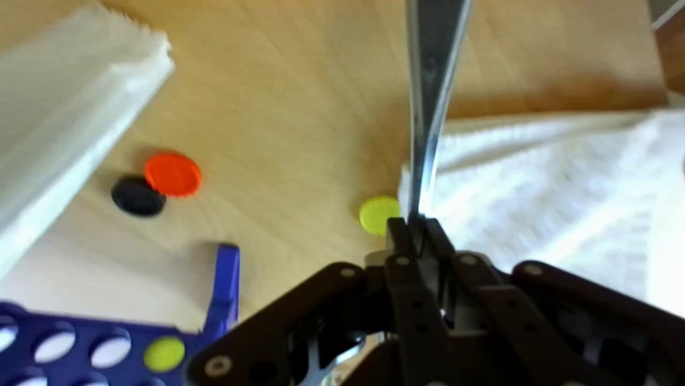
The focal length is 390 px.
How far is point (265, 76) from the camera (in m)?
0.20
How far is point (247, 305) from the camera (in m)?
0.34
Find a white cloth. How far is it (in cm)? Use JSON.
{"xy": [535, 203], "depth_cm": 22.2}
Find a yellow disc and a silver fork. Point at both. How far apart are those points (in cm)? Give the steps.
Yellow disc: pixel (377, 214), depth ≈ 25.4 cm
Silver fork: pixel (436, 64), depth ≈ 12.3 cm
Offset in the image plane ≈ 5.4 cm
Depth offset = 25.4 − 12.3 = 13.1 cm
Total distance = √(offset in the image plane² + depth offset²) = √(5.4² + 13.1²) = 14.2 cm
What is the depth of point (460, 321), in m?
0.12
